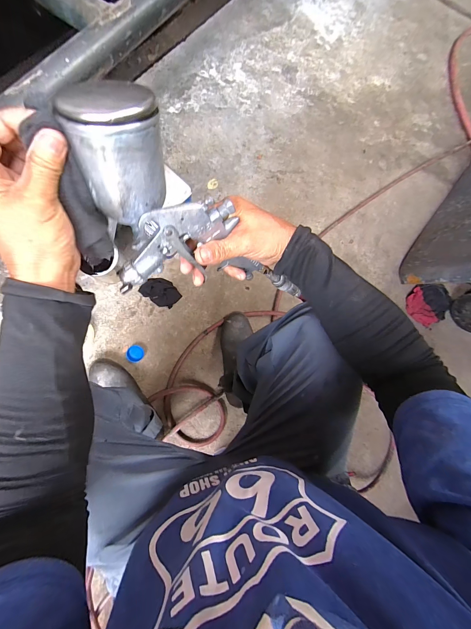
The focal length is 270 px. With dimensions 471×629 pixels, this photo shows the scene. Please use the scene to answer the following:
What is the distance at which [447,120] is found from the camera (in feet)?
2.980

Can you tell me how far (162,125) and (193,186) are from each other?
0.209 m

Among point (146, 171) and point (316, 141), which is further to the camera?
point (316, 141)

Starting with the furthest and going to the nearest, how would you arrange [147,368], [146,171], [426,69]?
1. [426,69]
2. [147,368]
3. [146,171]

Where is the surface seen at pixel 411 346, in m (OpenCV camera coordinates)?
(0.186, 0.033, 0.280)

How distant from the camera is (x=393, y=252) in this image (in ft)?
2.809

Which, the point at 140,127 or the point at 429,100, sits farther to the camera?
the point at 429,100

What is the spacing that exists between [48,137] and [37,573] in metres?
0.317

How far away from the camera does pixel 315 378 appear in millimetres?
362

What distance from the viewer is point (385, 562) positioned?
0.164 meters

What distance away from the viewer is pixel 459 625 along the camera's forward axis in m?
0.130

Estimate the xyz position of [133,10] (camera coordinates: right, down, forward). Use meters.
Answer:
(-0.147, -0.440, 0.387)

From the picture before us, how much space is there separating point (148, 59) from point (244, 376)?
1.114 meters

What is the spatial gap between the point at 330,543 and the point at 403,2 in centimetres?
159.4

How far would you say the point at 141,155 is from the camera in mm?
222

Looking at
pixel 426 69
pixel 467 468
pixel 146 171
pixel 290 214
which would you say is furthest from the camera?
pixel 426 69

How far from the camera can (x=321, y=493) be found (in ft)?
0.811

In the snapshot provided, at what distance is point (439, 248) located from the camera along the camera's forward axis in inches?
29.30

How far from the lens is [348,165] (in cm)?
86.7

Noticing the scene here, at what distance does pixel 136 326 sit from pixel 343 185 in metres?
0.775

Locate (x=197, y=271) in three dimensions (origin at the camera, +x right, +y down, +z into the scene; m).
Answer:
(-0.044, -0.050, 0.313)

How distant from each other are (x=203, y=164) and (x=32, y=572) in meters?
0.898

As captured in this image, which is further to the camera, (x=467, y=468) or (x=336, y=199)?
(x=336, y=199)
